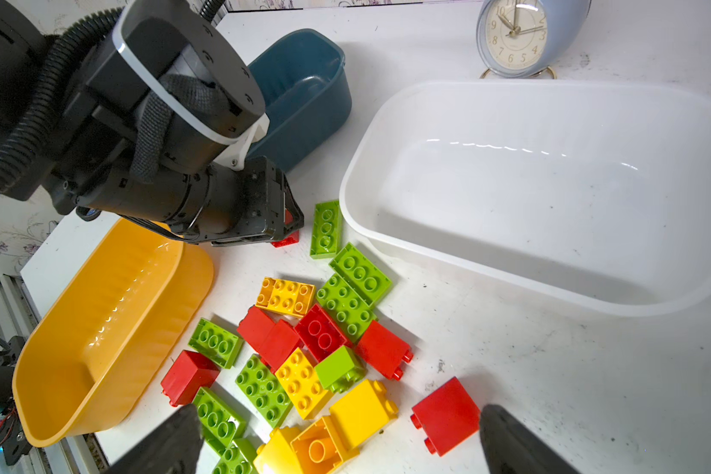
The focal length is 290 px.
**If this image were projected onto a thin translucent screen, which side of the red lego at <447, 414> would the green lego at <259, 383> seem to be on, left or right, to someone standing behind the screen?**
Right

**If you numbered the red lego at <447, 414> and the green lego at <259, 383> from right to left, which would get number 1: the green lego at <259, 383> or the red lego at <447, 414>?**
The red lego

